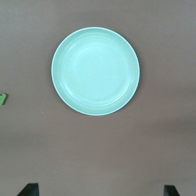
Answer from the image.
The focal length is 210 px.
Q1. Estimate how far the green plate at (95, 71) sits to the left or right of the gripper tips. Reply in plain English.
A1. The side offset from the fingertips to the green plate at (95, 71) works out to 3.6 cm to the left.

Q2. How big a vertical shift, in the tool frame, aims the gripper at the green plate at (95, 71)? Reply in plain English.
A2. The TCP, moving up or down in the tool frame to center on the green plate at (95, 71), needs to go 11.7 cm up.

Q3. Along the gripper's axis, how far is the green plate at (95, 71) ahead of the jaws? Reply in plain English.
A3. The forward offset of the green plate at (95, 71) from the gripper's fingertips along the approach axis is 35.0 cm.

